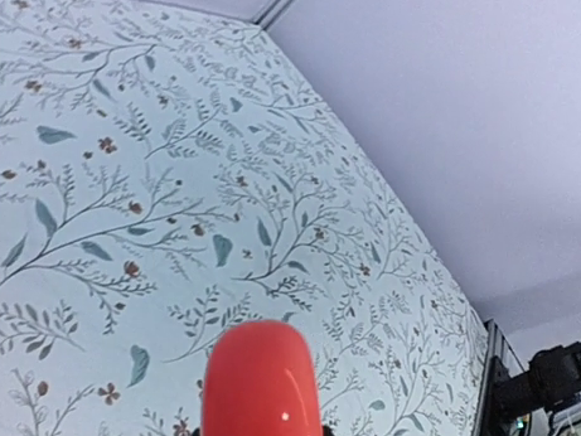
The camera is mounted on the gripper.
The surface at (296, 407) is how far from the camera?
About 0.063 meters
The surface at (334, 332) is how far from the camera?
About 0.386 meters
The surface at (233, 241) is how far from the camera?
About 0.358 meters
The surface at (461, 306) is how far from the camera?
About 0.663 meters
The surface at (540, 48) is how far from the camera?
About 0.593 meters
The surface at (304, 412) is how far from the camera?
About 0.063 meters
